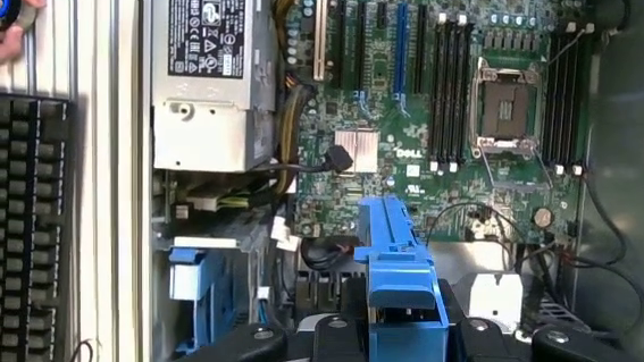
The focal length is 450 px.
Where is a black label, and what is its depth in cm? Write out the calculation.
Location: (206, 8)
Edge pixels: (169, 27), (243, 29)
Span in the image = √((243 − 169)² + (29 − 27)²) = 74 px
Physical span ≈ 4.9 cm
Distance from the camera = focal length × physical span / span in the image = 450 × 4.9 / 74 = 29.8 cm
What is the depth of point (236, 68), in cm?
30.6
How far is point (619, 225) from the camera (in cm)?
42.3
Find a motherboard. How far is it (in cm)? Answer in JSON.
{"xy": [448, 67], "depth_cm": 46.2}
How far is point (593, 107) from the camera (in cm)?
47.5
